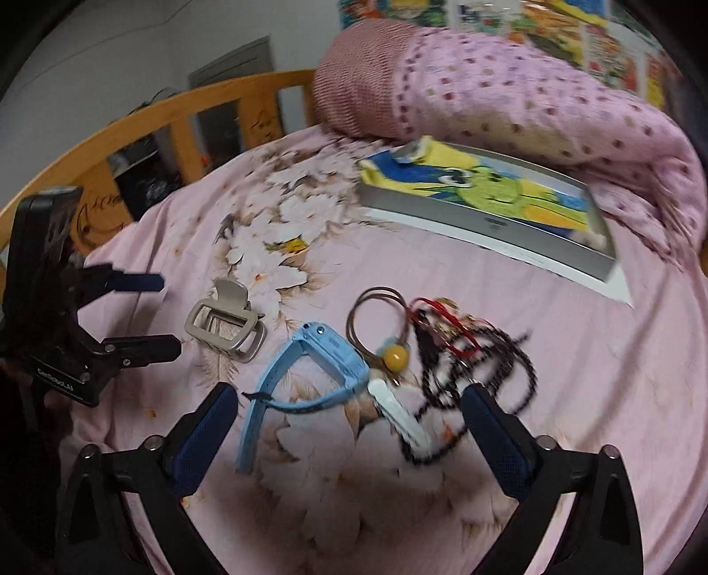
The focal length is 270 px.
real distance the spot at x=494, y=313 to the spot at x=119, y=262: 47.8 centimeters
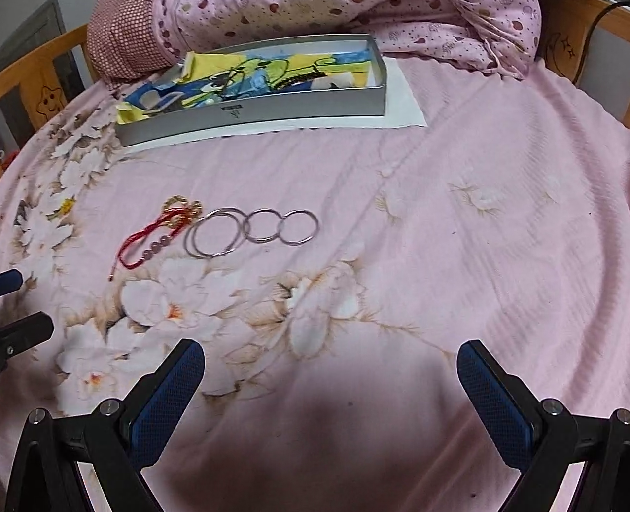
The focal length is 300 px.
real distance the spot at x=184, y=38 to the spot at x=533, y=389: 67.1 centimeters
